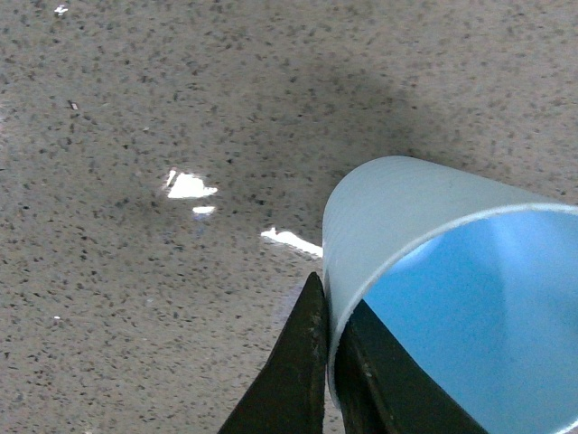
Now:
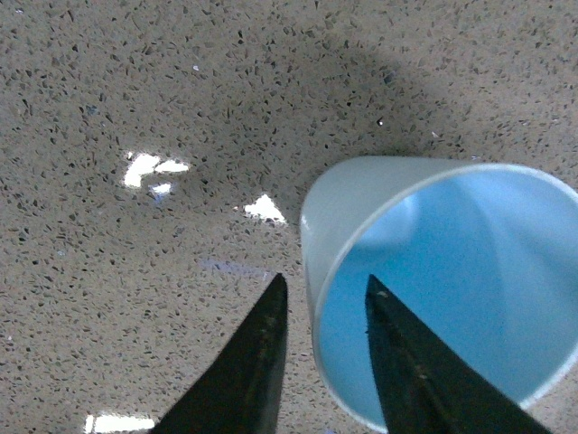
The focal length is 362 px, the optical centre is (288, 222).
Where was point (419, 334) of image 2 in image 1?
on the gripper
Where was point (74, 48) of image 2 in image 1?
[508, 95]
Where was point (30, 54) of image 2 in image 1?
[477, 97]
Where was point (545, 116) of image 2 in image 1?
out of view
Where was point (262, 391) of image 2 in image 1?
on the gripper
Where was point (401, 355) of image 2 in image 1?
on the gripper
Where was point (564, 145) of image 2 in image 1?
out of view
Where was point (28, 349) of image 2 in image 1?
hidden
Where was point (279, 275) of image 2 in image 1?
on the gripper
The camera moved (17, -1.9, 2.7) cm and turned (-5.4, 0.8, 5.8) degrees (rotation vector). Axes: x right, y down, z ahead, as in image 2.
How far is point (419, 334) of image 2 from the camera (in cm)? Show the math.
In image 1: it moves with the camera, so can't triangulate
Depth ~ 7.5 cm
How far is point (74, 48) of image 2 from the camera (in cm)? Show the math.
In image 1: (508, 95)
Lens distortion: small
With the camera's turn undone = (508, 95) rotated by (5.4, -0.8, -5.8) degrees = (494, 34)
Parallax in x = 494 - 74 = 420 px
Pixels from centre = 494 - 288 = 206 px
Depth = (focal length * move right - pixels from centre * move ahead) / parallax = (362 * 17 - 206 * 2.7) / 420 = (6154 - 556.2) / 420 = 5597.8 / 420 = 13.3 cm
